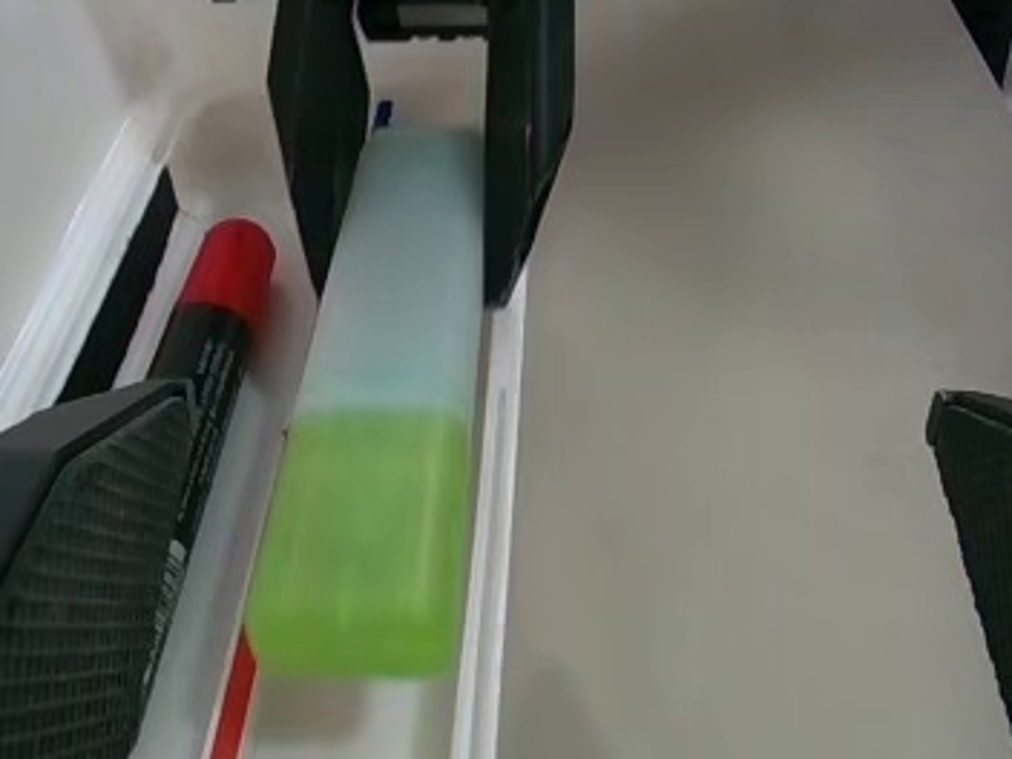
How wide must the gripper open to fit around the green marker?

approximately 2.6 centimeters

Camera-to-green marker range?

approximately 14.4 centimeters

